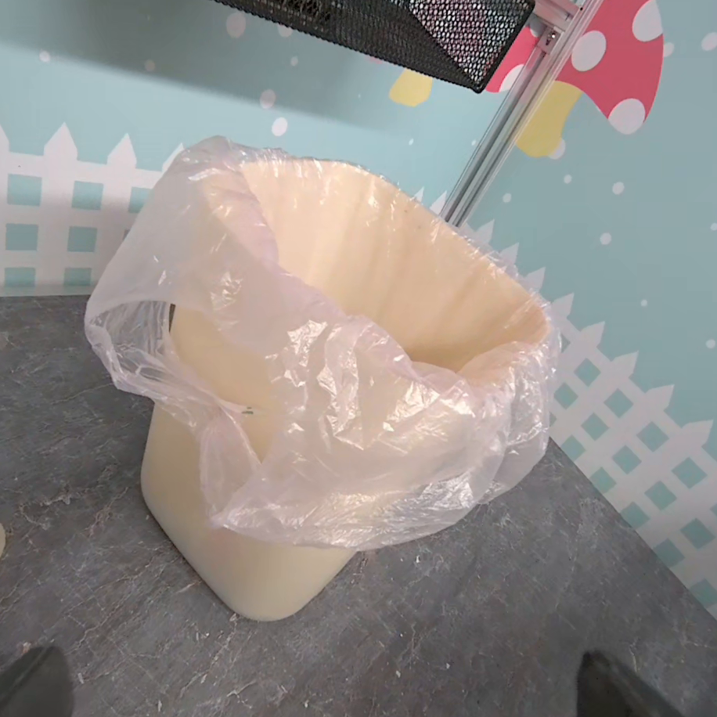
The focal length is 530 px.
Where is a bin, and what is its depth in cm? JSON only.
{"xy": [335, 345], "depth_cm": 21.2}
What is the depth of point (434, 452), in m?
0.222
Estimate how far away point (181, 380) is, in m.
0.277
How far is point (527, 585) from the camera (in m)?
0.565
